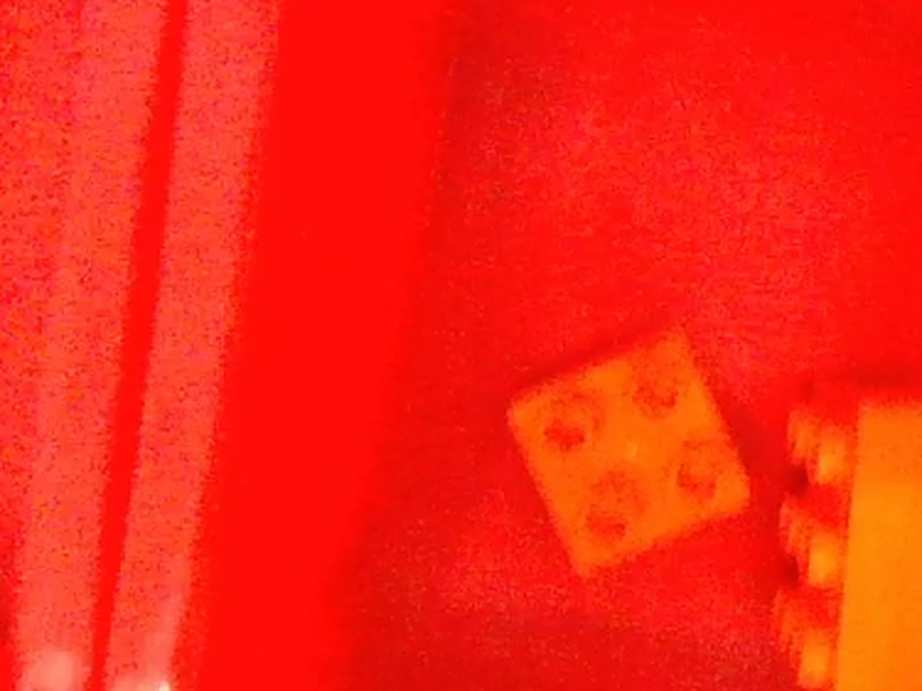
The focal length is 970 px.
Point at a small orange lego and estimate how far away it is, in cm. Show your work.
Pixel: (633, 463)
Edge pixels: (540, 491), (719, 414)
Size in the image = √((719 - 540)² + (491 - 414)²) = 195 px
Actual size ≈ 3.4 cm
Depth = focal length · actual size / size in the image = 970 · 3.4 / 195 = 16.9 cm
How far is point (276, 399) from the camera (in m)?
0.111
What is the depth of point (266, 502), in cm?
11.3
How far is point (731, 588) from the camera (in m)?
0.175
